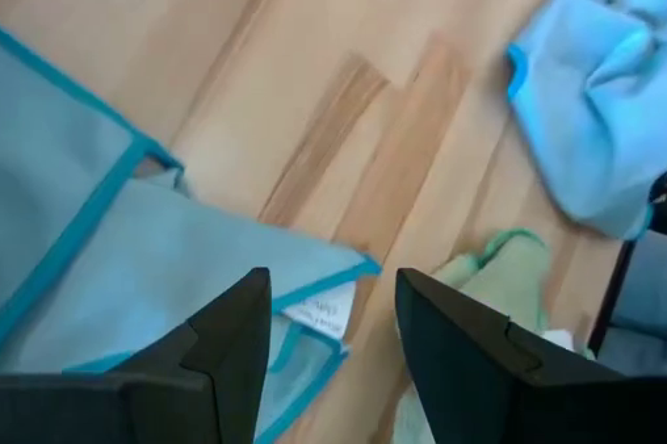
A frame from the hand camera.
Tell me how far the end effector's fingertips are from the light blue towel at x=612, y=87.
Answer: 13 inches.
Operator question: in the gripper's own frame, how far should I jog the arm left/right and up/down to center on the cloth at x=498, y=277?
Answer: 4 inches to the right, 3 inches down.
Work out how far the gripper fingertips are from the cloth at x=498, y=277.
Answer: 7 inches.
